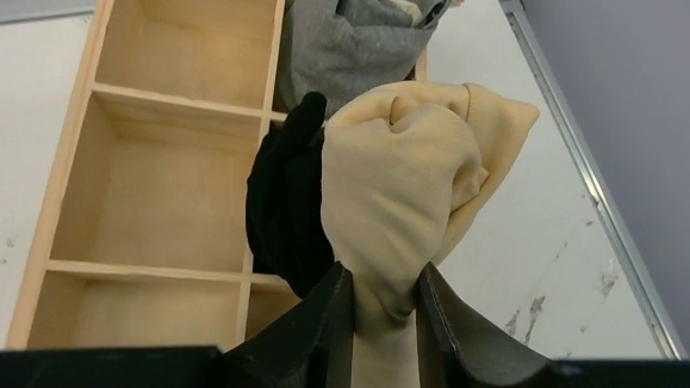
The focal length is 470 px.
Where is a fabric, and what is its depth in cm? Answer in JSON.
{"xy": [350, 37], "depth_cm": 19.9}
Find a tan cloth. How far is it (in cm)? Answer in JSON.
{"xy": [417, 152], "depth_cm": 11.0}
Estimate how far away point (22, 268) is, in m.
0.211
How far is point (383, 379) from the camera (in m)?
0.140
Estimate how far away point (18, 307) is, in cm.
16.6
